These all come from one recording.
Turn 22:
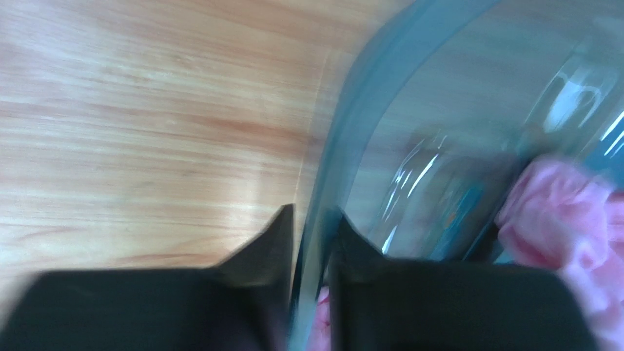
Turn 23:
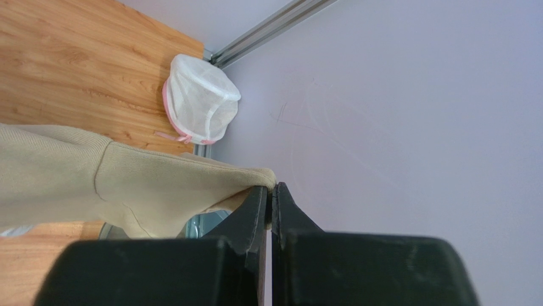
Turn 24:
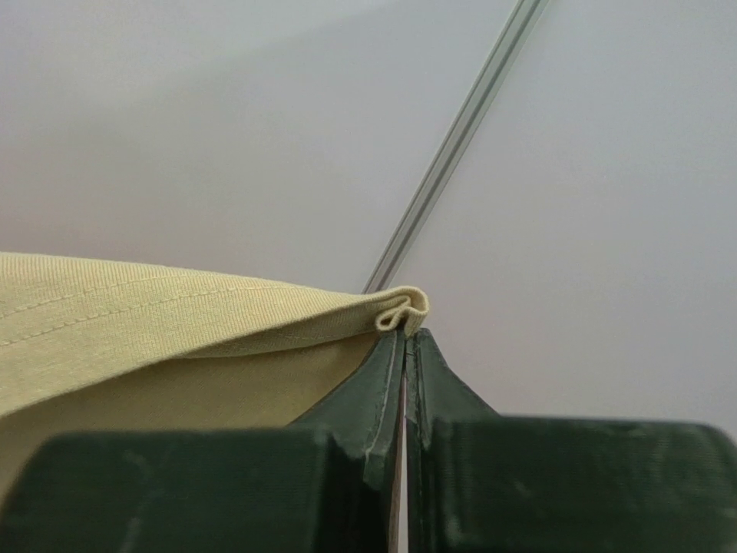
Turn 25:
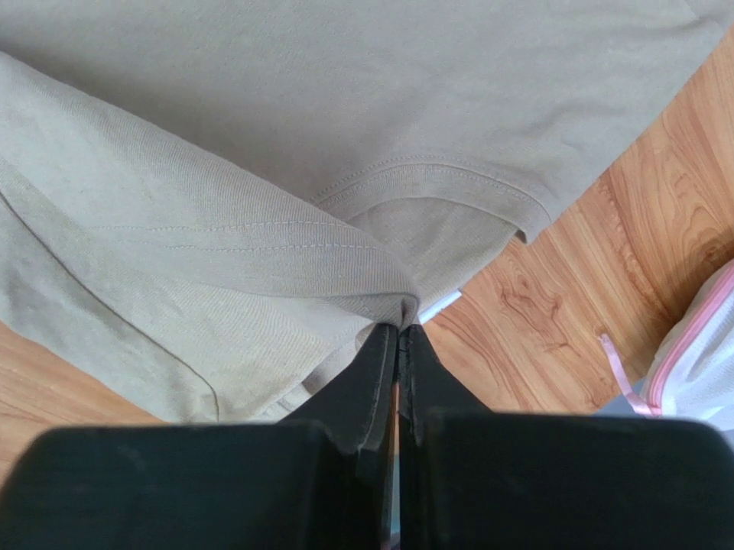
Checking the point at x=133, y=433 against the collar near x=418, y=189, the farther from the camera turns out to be the collar near x=418, y=189.
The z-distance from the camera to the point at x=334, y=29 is 204 mm.
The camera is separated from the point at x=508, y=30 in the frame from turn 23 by 294 mm.
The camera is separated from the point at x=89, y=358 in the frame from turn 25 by 253 mm.
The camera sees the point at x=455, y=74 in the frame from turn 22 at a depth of 162 mm.
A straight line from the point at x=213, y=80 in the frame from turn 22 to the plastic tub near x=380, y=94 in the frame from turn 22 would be 81 mm long.
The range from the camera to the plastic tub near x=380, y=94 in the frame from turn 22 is 159 mm.
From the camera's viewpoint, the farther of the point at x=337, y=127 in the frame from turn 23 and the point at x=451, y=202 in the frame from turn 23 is the point at x=337, y=127 in the frame from turn 23.
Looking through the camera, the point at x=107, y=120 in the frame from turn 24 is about 739 mm away.
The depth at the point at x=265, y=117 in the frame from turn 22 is 152 mm.
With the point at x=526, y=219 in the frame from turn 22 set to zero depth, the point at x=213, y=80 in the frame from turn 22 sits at -79 mm.
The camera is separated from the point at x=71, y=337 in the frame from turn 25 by 245 mm.
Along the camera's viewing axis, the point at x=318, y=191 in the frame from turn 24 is 829 mm out.
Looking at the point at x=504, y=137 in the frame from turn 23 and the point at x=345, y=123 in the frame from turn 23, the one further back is the point at x=345, y=123 in the frame from turn 23.
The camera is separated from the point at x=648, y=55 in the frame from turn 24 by 587 mm.
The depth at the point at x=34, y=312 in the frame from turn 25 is 233 mm.
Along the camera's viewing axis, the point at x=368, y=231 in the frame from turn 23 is 361 mm out.
